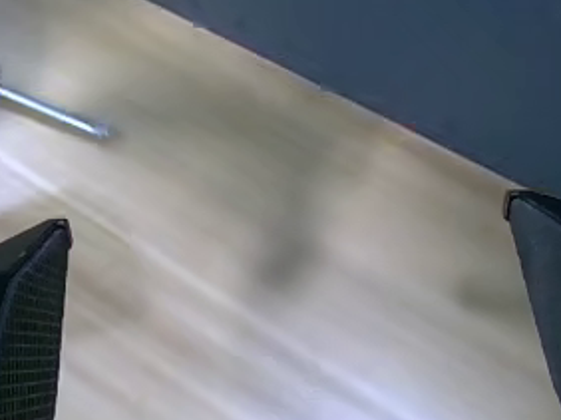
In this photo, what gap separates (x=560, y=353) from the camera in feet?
0.363

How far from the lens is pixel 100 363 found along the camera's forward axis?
0.241 meters

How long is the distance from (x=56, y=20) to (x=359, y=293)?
0.558 feet

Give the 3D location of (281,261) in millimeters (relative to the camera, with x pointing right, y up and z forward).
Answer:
(0, -17, 259)

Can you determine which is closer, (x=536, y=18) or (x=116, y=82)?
(x=536, y=18)

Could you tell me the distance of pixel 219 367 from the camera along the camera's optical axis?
0.241m

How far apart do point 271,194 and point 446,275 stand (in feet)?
0.212

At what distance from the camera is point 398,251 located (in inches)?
10.27

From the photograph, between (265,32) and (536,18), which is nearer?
(536,18)

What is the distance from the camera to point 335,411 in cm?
23.4

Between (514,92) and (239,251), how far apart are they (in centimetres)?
10.0

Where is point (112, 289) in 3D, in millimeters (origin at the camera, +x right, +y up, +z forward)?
(-55, -26, 254)

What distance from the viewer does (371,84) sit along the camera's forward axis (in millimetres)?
277

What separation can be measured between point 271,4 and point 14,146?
107 millimetres

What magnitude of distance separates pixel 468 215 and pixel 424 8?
2.93 inches

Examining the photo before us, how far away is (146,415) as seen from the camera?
0.764 feet

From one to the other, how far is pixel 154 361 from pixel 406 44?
0.126 metres

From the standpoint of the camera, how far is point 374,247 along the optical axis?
10.31 inches

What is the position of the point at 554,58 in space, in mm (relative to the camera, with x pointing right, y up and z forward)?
(74, 41, 216)

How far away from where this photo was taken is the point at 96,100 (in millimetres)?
296
